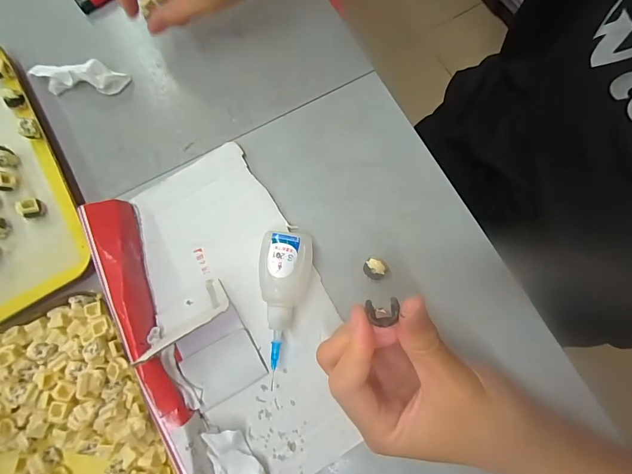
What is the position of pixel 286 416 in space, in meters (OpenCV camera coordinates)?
(-0.020, 0.122, 0.230)

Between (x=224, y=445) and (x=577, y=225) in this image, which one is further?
(x=577, y=225)

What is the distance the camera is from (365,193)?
269 mm

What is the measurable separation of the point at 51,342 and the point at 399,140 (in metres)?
0.296

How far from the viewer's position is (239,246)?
25.9 centimetres

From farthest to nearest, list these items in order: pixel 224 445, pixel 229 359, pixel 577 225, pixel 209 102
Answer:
pixel 577 225 > pixel 209 102 > pixel 229 359 > pixel 224 445

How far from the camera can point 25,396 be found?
0.221 meters

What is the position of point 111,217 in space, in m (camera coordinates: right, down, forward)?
(-0.151, -0.014, 0.249)

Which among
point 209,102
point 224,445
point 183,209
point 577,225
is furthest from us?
point 577,225

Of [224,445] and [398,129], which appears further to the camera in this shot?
[398,129]

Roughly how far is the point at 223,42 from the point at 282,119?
0.094m

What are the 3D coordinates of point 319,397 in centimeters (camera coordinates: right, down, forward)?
(0.2, 11.0, 23.1)

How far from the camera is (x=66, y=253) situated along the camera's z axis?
263 millimetres

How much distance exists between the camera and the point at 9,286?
25.9cm

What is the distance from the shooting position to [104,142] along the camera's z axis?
0.284m

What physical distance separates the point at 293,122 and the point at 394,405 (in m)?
0.221

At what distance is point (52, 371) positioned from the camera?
0.230 metres

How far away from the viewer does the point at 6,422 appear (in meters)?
0.213

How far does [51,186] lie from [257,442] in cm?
24.8

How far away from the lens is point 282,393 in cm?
23.4

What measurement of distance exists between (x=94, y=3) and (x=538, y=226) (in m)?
0.474

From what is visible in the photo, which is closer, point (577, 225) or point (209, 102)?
point (209, 102)

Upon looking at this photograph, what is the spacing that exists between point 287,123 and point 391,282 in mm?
155
